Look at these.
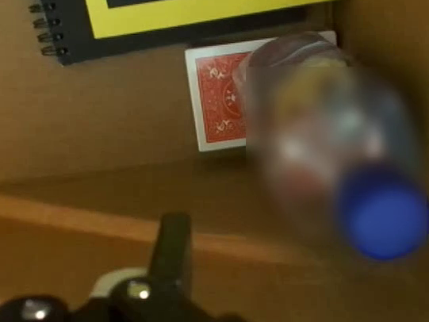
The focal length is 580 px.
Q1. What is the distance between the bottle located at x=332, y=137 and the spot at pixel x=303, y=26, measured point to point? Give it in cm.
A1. 13.3cm

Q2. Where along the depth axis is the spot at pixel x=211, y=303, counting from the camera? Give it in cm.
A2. 23.0cm

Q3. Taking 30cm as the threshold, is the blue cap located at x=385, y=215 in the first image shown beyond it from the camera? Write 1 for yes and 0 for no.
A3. 0

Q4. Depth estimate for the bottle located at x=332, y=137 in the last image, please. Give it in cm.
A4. 22.6cm

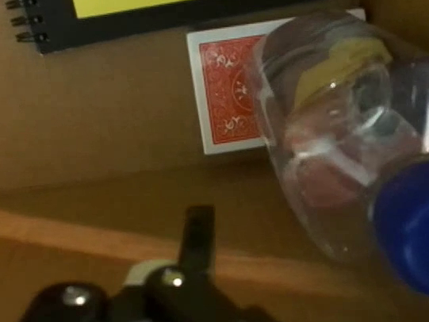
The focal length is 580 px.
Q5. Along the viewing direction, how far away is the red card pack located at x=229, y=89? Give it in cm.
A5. 29.8cm

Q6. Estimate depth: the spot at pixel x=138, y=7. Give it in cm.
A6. 26.3cm

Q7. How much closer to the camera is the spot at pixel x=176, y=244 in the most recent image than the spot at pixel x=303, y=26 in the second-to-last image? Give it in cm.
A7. 9.1cm

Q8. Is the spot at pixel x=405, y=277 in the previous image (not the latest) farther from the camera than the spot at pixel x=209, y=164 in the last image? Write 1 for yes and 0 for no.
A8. 0

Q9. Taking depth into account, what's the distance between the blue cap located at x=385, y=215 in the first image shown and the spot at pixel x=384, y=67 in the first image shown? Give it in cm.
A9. 10.8cm

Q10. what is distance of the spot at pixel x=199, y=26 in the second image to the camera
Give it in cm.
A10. 29.1cm

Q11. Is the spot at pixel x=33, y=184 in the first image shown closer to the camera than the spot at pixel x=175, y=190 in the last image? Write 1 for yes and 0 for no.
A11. 0

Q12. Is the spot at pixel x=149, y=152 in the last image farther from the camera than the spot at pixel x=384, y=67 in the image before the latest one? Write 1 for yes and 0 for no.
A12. 1

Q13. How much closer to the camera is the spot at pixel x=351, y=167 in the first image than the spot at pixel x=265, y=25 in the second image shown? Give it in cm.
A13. 8.1cm

